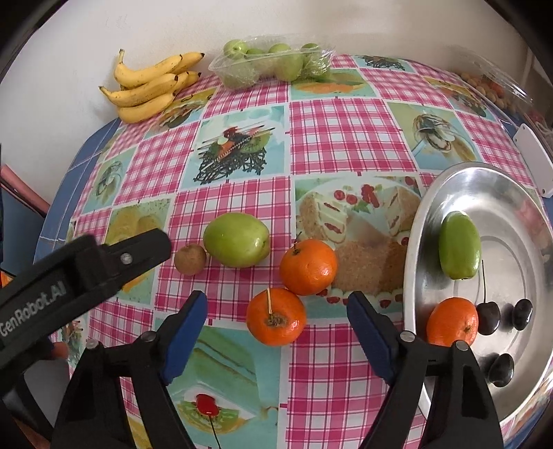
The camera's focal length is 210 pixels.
Judging by true size rather than image size, which is smaller: the small brown kiwi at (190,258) or the tangerine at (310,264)? Answer: the small brown kiwi
Direction check: does moving the small brown kiwi to the tangerine mean going left or right in the image? Answer: right
With an aperture of 0.1 metres, is the gripper too narrow for the green fruit at (237,239)? Answer: no
